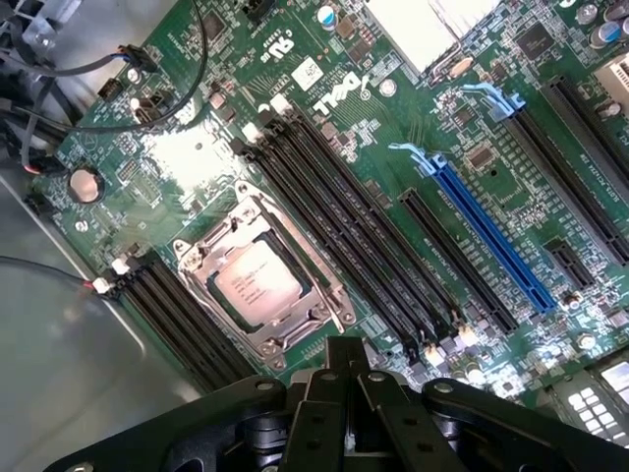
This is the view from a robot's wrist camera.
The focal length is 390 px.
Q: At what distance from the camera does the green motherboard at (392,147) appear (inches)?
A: 7.1
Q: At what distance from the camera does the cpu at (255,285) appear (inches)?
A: 8.8
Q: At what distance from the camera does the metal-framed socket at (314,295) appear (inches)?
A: 8.6
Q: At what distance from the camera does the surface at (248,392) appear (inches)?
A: 3.9
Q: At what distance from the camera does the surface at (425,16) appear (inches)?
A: 6.8
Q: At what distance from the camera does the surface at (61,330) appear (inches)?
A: 8.5
